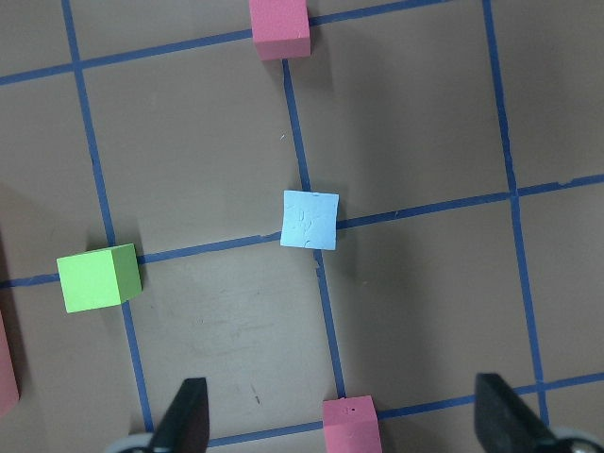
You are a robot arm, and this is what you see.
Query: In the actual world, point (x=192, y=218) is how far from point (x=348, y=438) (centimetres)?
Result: They're about 30.8 centimetres apart.
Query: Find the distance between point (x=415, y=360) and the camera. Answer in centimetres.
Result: Estimated at 53.3 centimetres.
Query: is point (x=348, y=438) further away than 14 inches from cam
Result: yes
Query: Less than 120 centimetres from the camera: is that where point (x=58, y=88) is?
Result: yes
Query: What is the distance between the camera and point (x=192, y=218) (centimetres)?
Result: Its depth is about 52.6 centimetres.
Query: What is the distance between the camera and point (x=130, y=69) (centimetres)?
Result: Close to 51.5 centimetres.
